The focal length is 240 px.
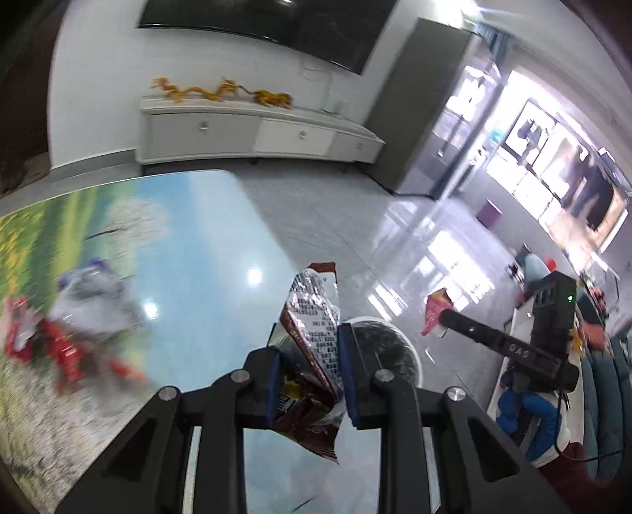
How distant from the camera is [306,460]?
15.9cm

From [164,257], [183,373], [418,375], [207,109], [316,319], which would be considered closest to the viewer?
[316,319]

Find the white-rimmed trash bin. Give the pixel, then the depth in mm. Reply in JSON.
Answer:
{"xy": [395, 352], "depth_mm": 539}

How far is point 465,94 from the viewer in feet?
4.463

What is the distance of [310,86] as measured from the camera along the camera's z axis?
1375 millimetres

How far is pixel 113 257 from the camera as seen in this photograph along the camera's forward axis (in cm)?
21.2

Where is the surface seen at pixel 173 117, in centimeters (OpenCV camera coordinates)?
(-63.6, -68.3, 82.3)

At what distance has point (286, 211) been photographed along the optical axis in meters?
1.218

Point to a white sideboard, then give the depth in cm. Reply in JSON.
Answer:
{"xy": [253, 135], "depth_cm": 118.2}

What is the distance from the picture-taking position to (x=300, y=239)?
1.104 metres

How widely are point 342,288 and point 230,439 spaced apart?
953 millimetres

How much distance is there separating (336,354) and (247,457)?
13.8 cm

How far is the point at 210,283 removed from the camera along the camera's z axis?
0.807ft

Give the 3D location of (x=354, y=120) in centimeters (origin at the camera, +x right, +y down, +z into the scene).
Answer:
(37.6, -130.3, 186.1)

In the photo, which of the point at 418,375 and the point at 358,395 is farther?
the point at 418,375

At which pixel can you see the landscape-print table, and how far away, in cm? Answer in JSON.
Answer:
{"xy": [198, 245], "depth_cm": 27.3}

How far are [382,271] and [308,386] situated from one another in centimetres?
113.7

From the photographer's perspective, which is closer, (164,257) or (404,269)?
(164,257)

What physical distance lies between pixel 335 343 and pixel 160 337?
6.84 inches

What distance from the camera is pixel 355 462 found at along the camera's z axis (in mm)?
167
